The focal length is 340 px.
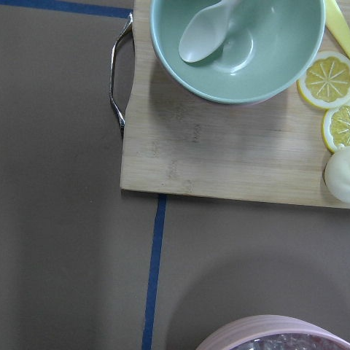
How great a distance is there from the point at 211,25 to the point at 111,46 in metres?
0.105

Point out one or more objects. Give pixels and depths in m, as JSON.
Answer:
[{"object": "green bowl", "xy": [236, 44], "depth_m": 0.314}]

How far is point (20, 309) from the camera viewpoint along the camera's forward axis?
0.343m

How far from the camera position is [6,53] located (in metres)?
0.336

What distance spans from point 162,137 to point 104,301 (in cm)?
17.8

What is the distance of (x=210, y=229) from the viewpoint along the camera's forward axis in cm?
34.9

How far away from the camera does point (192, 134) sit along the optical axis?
33.6 cm

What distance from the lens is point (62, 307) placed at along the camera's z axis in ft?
1.130

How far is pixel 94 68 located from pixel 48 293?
23.3cm

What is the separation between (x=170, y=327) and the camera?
350 millimetres

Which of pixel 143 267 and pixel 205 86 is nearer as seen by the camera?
pixel 205 86

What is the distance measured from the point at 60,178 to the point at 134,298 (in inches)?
5.71

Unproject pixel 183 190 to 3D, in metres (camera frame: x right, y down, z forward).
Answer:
(0.008, 0.016, 0.339)

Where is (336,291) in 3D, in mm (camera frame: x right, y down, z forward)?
(170, 122, 356)

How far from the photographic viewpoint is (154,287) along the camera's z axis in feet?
1.142

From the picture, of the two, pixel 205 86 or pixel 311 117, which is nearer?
pixel 205 86

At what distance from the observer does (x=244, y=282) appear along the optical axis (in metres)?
0.352

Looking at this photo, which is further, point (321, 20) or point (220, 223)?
point (220, 223)
